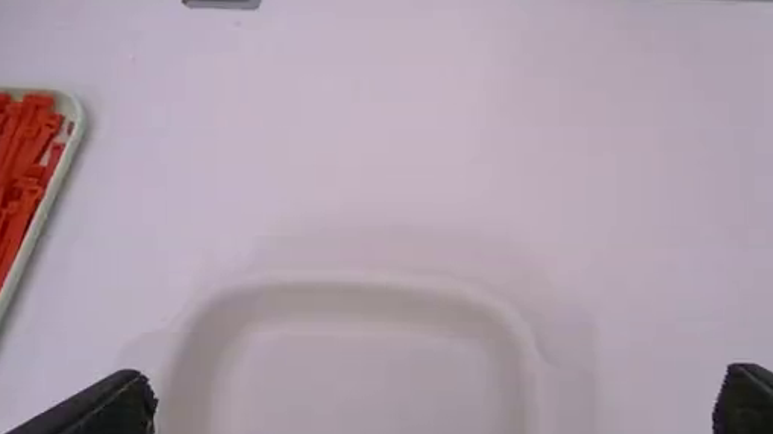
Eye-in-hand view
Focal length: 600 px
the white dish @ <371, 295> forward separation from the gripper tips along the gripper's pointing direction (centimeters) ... 19.6
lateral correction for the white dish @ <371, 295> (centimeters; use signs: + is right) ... -3.6
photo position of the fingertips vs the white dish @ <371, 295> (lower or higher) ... lower
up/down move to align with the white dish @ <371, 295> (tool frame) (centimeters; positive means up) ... -12.5
